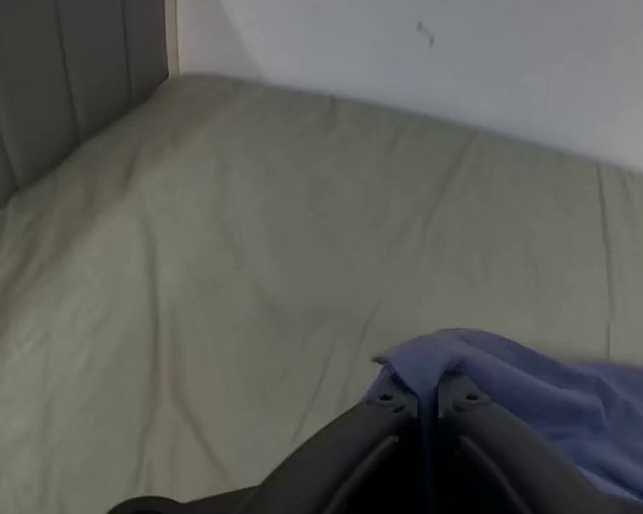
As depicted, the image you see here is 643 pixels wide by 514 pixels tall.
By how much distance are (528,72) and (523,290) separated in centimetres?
50.5

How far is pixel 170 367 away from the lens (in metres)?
0.358

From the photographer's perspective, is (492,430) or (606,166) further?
(606,166)

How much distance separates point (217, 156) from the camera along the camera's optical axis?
1.991 feet

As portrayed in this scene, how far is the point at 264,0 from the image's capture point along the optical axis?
72.4 cm

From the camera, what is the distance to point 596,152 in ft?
2.339

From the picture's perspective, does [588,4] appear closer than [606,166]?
Yes

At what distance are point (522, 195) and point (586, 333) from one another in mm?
279

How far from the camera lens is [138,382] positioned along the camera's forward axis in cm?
34.4

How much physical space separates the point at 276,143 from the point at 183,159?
0.515 feet

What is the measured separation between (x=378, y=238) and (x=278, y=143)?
0.877 feet

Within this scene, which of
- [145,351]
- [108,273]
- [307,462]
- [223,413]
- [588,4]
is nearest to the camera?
[307,462]

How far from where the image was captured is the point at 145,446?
303mm

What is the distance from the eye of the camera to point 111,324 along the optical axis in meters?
0.385

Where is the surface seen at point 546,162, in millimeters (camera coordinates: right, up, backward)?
(435, 182, -661)

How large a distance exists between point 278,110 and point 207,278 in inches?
16.89

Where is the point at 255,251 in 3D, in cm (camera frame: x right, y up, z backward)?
(-7.9, 0.6, -46.7)

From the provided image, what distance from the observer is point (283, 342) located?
38.3cm

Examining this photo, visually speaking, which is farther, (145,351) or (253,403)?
(145,351)

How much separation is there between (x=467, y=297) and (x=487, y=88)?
52.1cm

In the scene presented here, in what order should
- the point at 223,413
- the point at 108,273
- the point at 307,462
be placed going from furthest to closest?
the point at 108,273 > the point at 223,413 > the point at 307,462

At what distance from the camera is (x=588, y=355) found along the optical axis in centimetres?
36.0

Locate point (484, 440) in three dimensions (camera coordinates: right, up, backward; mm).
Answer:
(32, -40, -72)
